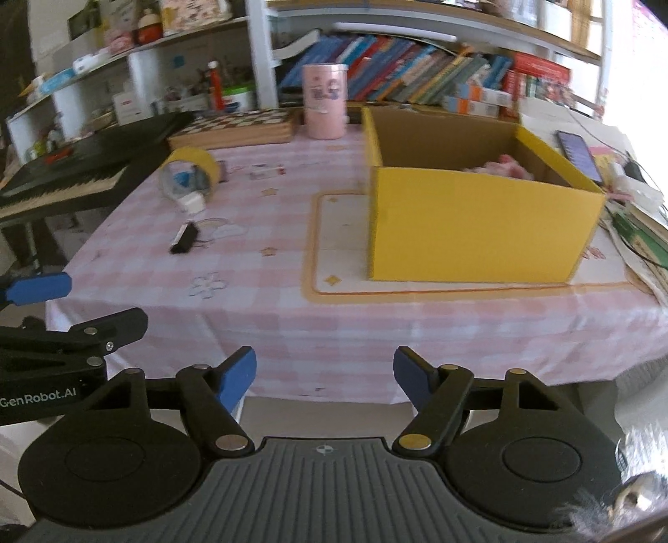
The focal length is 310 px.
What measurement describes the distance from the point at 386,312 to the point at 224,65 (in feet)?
3.062

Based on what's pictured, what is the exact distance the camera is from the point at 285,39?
76.4 cm

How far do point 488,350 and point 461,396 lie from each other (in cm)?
26.1

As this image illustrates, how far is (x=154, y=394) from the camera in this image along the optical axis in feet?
0.248

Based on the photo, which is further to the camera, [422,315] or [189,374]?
[422,315]

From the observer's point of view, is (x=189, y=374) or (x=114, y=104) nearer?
(x=189, y=374)

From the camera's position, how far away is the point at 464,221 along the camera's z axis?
242 mm

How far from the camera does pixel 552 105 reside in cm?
52.3

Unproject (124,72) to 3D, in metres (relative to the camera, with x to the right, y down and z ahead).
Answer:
(-0.759, -0.786, 0.820)

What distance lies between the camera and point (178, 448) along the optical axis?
51 mm

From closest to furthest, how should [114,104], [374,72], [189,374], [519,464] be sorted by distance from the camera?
[519,464]
[189,374]
[374,72]
[114,104]

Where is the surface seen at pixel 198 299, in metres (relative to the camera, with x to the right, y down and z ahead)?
(-0.123, 0.021, 0.295)

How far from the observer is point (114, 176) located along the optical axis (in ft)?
1.823

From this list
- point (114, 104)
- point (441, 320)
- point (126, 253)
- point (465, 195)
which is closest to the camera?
point (465, 195)

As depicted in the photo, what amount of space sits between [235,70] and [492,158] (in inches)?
31.94

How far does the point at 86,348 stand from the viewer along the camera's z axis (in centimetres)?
10.4

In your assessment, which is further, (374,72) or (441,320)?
(374,72)

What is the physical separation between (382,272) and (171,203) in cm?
35.4

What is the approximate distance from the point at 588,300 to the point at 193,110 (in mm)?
1057

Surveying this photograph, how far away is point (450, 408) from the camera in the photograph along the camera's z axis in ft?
0.226

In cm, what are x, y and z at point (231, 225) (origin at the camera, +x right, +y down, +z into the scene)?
(-11.6, -6.7, 38.6)

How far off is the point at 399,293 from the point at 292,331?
0.106 m

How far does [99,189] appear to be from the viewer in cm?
52.6
